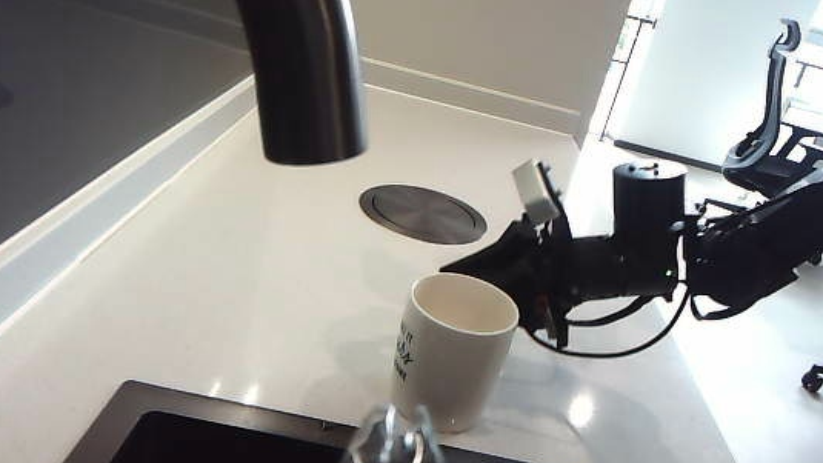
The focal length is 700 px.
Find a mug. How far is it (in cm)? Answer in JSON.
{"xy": [453, 351], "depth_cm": 50.5}
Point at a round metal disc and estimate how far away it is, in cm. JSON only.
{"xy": [422, 213], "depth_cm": 89.2}
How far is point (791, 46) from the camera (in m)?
3.20
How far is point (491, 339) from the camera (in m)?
0.51
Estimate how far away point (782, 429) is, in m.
2.05
